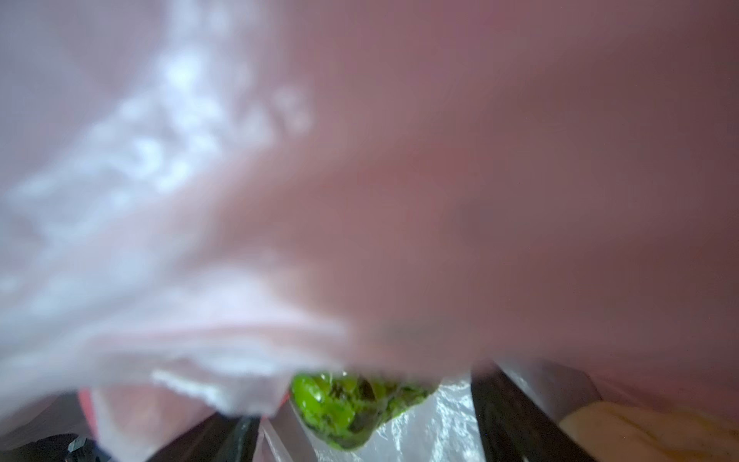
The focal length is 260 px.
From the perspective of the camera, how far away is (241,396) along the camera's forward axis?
78mm

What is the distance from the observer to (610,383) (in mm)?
113

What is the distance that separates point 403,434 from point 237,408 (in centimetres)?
10.5

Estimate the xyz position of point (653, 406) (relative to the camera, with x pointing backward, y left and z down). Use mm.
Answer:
(-107, -119, 71)

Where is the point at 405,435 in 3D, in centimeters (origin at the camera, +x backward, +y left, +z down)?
(-14.1, -2.2, 10.7)

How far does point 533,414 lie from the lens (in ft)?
0.222

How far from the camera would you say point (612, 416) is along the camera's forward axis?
11.1 centimetres

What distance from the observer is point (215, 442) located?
65 mm

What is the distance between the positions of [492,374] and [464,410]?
0.219 feet

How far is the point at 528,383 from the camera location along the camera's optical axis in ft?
0.401

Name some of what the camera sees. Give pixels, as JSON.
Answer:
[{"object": "green textured ball", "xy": [340, 408]}]

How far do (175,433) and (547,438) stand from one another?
13.5 centimetres

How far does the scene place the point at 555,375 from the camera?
0.119 meters

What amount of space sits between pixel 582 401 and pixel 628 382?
0.019 meters

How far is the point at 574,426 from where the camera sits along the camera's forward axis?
0.376 ft
